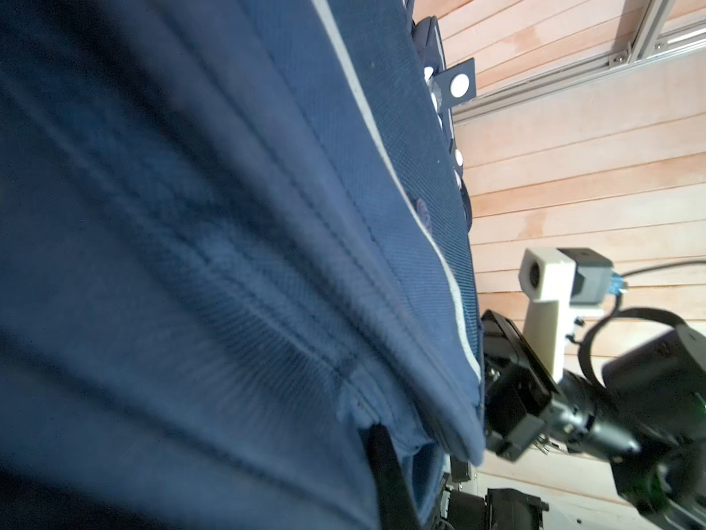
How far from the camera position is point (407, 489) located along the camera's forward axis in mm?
66

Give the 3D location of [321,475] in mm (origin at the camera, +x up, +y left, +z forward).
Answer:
(-47, 7, 69)

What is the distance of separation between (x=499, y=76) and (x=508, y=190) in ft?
0.808

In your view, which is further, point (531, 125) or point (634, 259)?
point (531, 125)

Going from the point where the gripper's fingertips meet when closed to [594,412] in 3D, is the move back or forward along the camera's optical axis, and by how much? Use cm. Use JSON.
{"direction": "forward", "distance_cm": 12.9}

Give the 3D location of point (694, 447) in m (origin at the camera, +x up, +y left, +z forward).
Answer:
(-0.122, -0.245, 0.200)

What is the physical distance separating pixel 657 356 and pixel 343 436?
0.245 m

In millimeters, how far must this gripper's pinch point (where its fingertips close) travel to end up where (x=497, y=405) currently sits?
168

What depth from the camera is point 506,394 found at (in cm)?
21.2

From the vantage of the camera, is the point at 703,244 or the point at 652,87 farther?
the point at 652,87

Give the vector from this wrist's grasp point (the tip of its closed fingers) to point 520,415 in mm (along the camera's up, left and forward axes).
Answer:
(-45, -114, 107)

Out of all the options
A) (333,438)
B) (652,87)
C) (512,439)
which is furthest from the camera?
(652,87)

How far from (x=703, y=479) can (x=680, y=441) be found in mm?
31

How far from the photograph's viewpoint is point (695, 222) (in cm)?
56.7

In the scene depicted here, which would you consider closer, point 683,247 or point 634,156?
point 683,247

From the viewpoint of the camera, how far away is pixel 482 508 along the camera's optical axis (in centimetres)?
42.8

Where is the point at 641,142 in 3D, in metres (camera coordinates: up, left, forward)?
(0.242, -0.613, 0.613)

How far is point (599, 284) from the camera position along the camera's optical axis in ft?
0.625

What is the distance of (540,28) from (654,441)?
2.202ft

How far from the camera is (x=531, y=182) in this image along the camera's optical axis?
2.359 ft

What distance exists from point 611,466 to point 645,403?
0.082 m

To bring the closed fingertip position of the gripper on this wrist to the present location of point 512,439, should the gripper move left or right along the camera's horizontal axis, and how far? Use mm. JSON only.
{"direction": "right", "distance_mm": 112}

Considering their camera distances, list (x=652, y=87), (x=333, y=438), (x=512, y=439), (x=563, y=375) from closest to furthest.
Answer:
(x=333, y=438) → (x=512, y=439) → (x=563, y=375) → (x=652, y=87)

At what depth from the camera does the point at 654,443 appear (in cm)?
22.0

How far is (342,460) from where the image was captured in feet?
0.245

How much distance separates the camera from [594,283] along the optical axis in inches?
7.50

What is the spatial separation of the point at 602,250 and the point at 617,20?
1.365 ft
